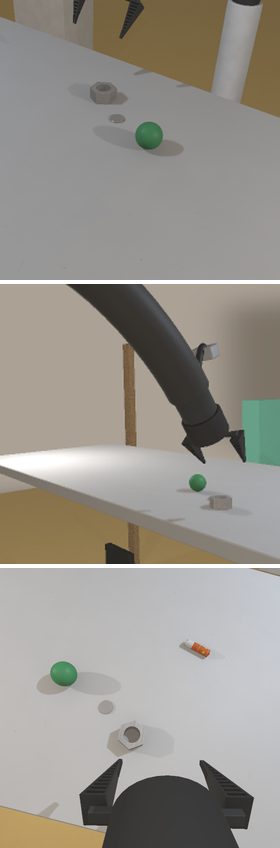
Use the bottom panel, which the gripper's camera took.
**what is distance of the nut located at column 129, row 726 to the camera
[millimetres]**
I'd say 272 mm.

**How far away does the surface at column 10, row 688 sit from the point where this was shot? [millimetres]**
The surface at column 10, row 688 sits about 301 mm away.

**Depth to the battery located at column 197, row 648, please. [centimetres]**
I'd estimate 32.9 cm.

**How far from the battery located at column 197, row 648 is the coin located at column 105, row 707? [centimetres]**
Looks like 20.2 cm.

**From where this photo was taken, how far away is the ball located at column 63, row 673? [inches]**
About 10.8 in from the camera.

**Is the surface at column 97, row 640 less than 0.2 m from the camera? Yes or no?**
no

